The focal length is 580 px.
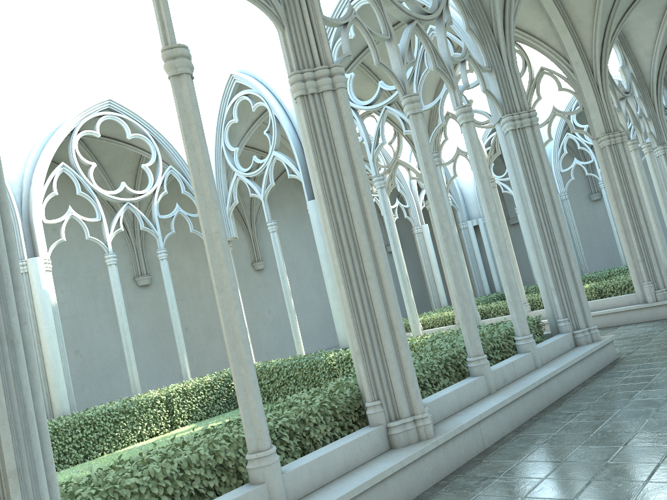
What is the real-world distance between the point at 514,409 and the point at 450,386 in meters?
0.74

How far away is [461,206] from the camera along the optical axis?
24084mm

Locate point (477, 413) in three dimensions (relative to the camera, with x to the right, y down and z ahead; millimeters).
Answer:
(1461, 1667, 5877)

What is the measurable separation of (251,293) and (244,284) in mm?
392

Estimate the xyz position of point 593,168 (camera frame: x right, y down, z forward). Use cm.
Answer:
(1125, -351, 2498)

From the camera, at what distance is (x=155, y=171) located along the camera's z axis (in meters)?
17.8

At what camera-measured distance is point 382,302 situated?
5485 millimetres

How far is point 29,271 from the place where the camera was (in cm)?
1137

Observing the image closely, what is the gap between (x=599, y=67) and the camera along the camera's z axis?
1251 centimetres

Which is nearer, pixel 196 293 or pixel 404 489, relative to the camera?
pixel 404 489

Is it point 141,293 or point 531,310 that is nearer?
point 531,310

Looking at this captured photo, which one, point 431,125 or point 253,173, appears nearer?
point 253,173

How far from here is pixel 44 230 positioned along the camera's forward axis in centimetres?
1606

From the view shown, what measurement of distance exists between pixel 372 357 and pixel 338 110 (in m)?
2.43

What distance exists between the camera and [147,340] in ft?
57.2

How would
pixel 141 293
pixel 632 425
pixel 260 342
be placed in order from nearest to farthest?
pixel 632 425 → pixel 141 293 → pixel 260 342

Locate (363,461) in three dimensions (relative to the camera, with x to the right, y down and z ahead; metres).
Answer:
(0.26, 1.84, 5.01)

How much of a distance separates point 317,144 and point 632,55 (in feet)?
44.9

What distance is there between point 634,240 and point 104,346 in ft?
45.6

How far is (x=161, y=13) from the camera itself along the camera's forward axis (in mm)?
4787

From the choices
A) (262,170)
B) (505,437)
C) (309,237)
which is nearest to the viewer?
(505,437)

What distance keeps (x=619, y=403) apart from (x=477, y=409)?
1.65 meters

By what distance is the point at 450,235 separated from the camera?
22.7 feet
